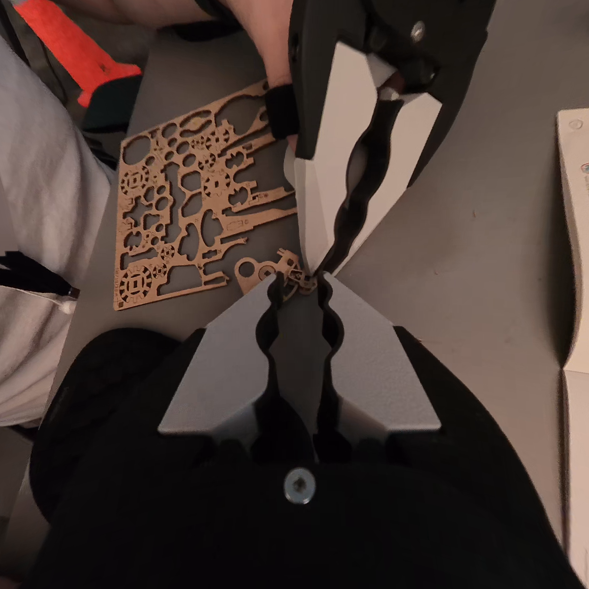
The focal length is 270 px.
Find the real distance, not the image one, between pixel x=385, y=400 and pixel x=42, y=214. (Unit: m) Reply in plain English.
The direct distance between pixel x=385, y=400 and pixel x=42, y=214 works out to 0.286 metres.
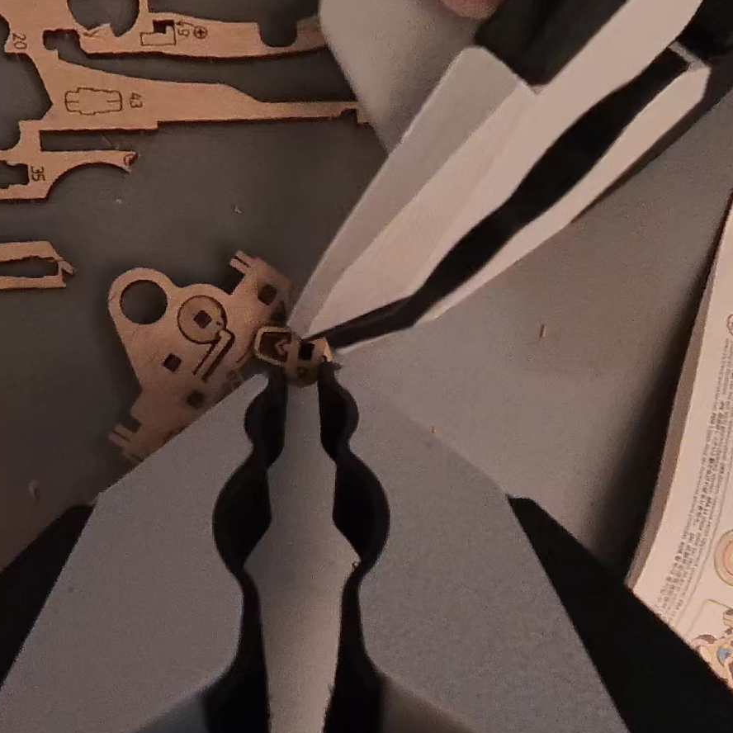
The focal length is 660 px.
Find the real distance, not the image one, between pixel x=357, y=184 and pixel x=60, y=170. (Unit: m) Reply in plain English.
The direct distance between pixel x=357, y=184 and pixel x=60, y=170 works out to 0.073 metres.
